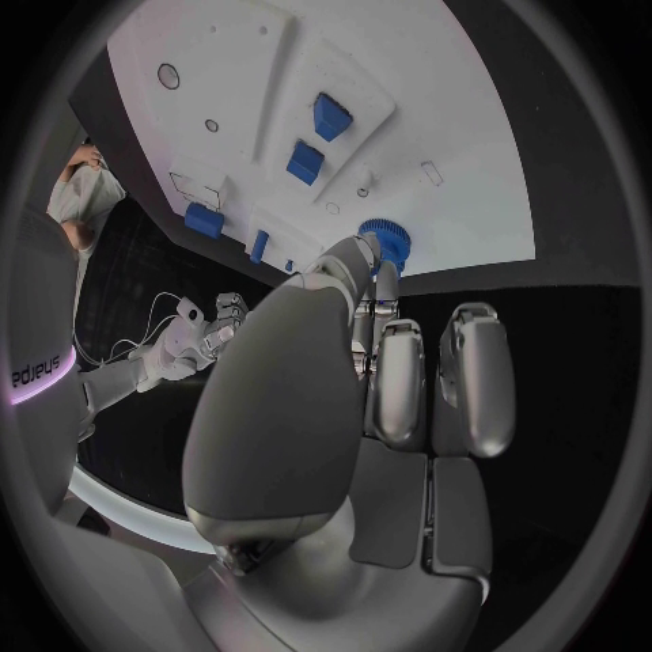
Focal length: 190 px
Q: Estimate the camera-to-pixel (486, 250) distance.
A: Around 5.2 inches.
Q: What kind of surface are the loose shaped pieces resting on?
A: A white board or tabletop
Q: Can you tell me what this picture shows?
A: A grey robotic hand reaches toward a round, ridged blue piece on a white board with other blue pieces, while another robot hand and a person are visible to the left.
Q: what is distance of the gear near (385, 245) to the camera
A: Around 6.5 inches.
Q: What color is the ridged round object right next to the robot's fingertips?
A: Blue
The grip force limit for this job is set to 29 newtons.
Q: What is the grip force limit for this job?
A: The grip force limit is 29 newtons.
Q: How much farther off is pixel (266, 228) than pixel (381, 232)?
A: Around 2.4 inches.
